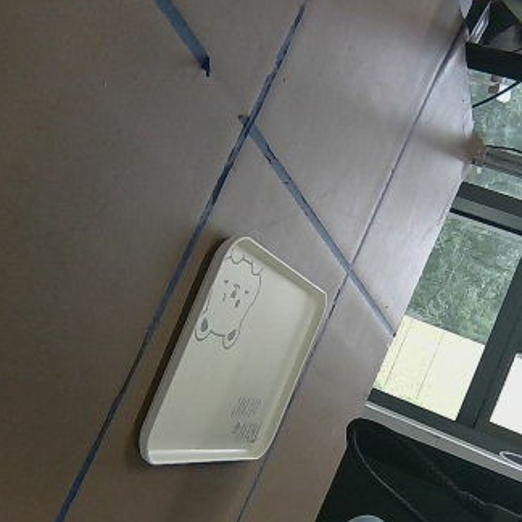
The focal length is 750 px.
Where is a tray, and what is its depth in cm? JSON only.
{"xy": [256, 316], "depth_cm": 78.2}
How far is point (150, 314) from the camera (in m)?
0.59
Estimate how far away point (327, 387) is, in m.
1.11
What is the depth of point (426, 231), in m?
1.32
